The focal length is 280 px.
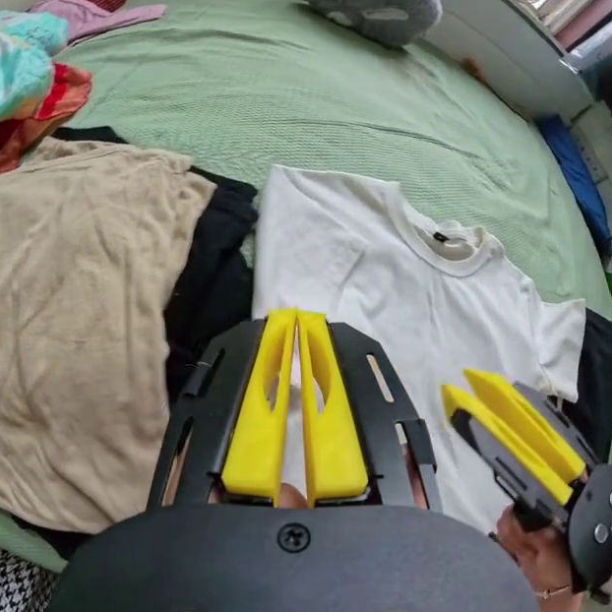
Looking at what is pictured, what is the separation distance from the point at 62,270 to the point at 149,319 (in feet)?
0.337

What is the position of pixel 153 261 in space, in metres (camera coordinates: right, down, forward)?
(-0.129, -0.040, 0.215)

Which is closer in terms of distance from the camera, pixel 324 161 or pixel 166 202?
pixel 166 202

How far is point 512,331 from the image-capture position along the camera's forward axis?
1.479 feet

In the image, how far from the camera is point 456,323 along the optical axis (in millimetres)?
411

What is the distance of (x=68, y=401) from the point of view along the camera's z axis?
16.4 cm

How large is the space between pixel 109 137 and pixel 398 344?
1.622 feet

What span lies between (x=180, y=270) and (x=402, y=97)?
766 mm

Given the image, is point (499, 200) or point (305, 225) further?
point (499, 200)

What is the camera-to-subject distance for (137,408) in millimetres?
179

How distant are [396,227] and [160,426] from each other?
40.0 centimetres

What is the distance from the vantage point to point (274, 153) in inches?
15.42

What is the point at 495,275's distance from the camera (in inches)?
19.11

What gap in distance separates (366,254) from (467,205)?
1.088 feet

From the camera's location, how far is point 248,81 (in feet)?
1.468

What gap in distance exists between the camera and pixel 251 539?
4.2 cm

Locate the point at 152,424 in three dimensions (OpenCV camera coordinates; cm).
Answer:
(-12.0, 9.0, 18.3)

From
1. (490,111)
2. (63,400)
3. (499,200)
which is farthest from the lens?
(490,111)

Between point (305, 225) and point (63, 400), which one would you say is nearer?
point (63, 400)

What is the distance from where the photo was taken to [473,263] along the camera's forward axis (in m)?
0.463

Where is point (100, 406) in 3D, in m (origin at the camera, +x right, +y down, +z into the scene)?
(-0.160, 0.075, 0.170)

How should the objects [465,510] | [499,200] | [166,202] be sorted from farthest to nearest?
[499,200], [465,510], [166,202]

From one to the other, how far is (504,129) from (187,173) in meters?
1.277
